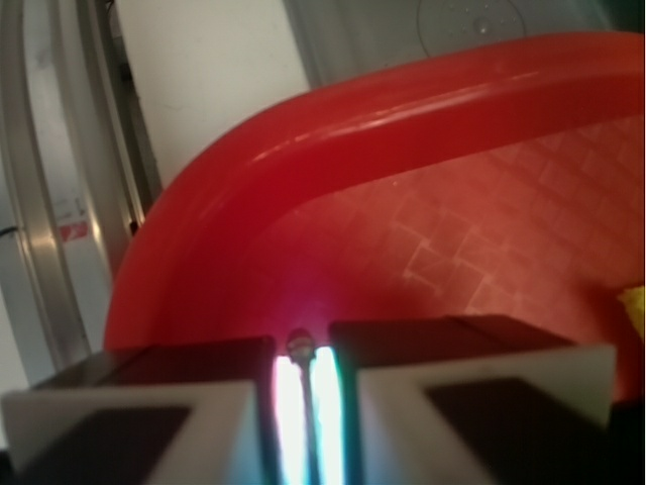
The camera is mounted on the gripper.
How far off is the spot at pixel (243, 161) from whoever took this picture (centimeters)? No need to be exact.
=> Maybe 7 cm.
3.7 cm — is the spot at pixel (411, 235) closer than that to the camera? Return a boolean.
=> False
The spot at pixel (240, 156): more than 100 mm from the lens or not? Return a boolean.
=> False
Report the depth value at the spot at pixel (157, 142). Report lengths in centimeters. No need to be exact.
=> Approximately 8 cm.
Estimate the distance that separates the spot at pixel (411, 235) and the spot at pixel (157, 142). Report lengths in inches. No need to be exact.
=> The distance is about 3 in.
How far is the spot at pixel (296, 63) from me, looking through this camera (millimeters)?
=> It's about 83 mm away.
